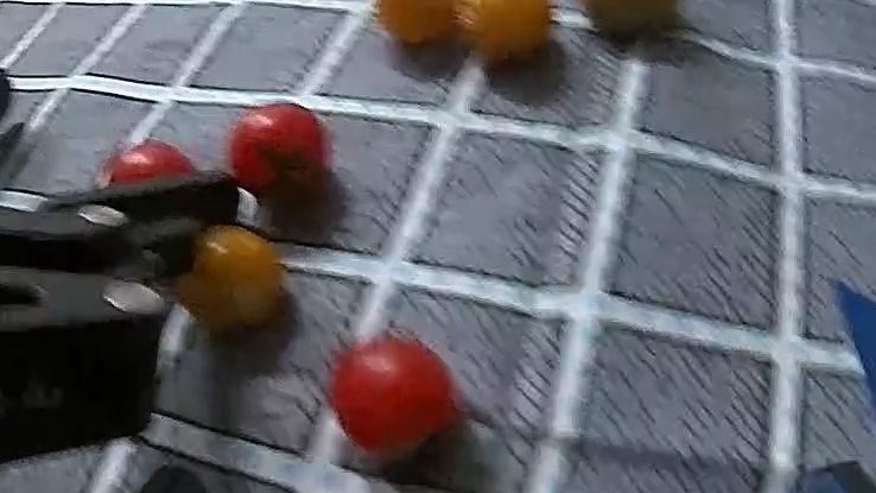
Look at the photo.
If y grows downward from the top of the photo, does the red tomato at <393, 392> have a bigger y than the orange fruit at <413, 6>?
A. yes B. no
A. yes
In a depth map coloured red for near and blue for far, would the red tomato at <393, 392> be bluer than the orange fruit at <413, 6>?
A. yes B. no
B. no
